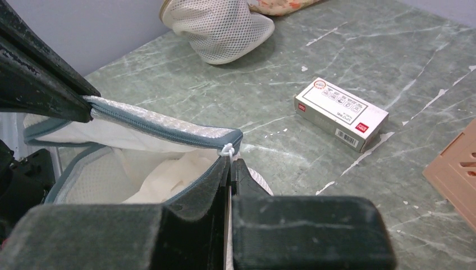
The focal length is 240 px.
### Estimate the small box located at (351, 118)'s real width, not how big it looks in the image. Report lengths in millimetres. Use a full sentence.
Width-wise, the small box located at (351, 118) comes in at 61 mm.

